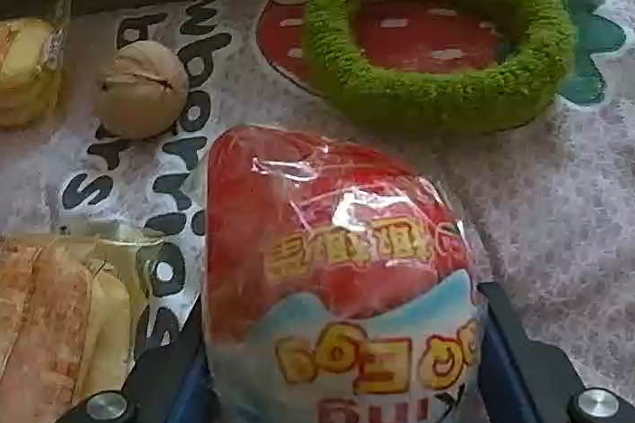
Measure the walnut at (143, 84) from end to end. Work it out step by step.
Real size ≈ 3.3 cm
Endpoints: (131, 140), (154, 40)
Size in the image = sqrt((154 - 131)^2 + (140 - 40)^2) = 103 px
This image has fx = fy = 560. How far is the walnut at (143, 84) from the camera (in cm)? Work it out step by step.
Distance = focal length * real size / size in the image = 560 * 3.3 / 103 = 17.9 cm
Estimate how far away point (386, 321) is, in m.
0.083
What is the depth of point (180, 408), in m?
0.079
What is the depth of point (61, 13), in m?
0.189
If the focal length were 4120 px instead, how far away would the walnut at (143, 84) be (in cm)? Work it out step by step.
Distance = focal length * real size / size in the image = 4120 * 3.3 / 103 = 132.0 cm
